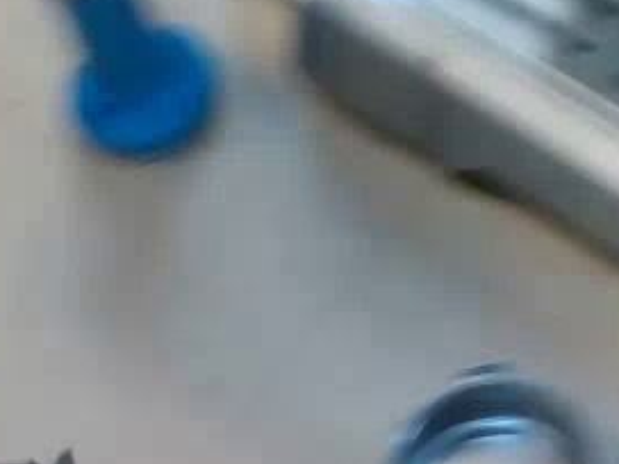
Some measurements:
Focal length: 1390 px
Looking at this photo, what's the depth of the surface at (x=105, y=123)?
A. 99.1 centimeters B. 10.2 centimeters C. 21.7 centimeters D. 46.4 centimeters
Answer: D
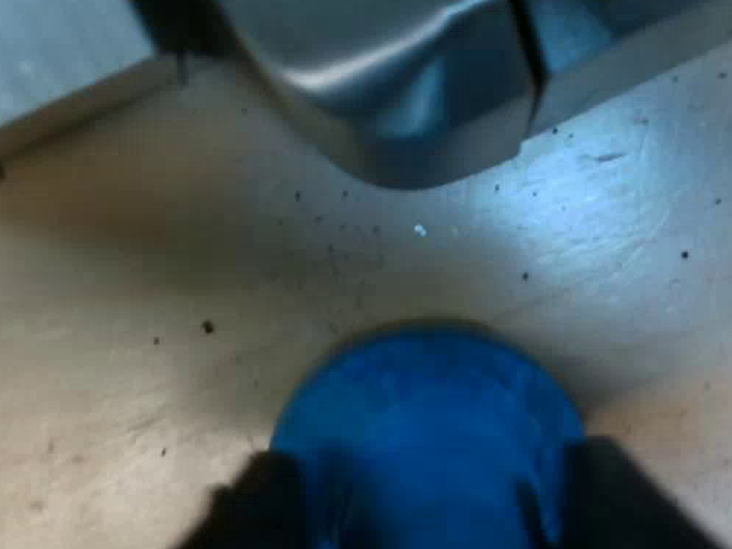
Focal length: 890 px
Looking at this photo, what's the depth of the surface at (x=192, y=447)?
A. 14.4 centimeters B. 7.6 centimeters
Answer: A
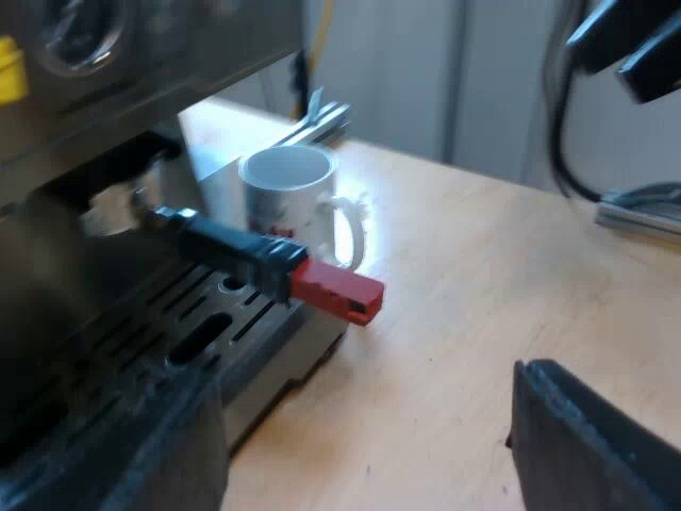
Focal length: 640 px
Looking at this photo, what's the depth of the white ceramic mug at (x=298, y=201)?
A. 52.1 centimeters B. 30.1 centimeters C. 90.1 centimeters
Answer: A
